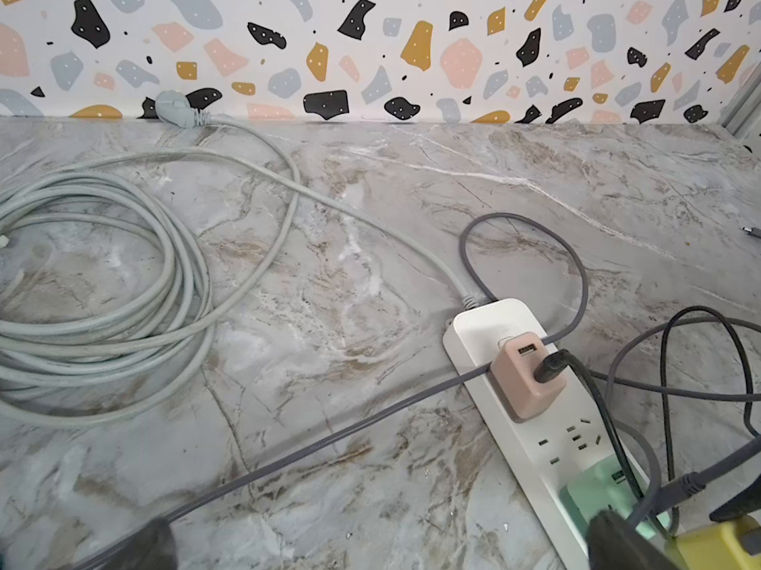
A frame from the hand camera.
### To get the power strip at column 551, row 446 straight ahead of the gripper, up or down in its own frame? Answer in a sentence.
In the end effector's frame, the vertical direction toward the power strip at column 551, row 446 is down.

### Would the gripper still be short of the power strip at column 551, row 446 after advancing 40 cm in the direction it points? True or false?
False

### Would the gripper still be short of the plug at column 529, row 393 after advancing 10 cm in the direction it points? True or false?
True

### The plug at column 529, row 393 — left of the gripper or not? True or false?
False

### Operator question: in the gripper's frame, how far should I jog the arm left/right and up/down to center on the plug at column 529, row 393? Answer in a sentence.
Aligning the claw with the plug at column 529, row 393 in the end effector's frame takes 9.4 cm to the right and 10.0 cm down.

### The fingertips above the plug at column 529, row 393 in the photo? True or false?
False.

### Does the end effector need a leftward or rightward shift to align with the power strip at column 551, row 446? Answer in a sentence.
Relative to the gripper, the power strip at column 551, row 446 is on the right.

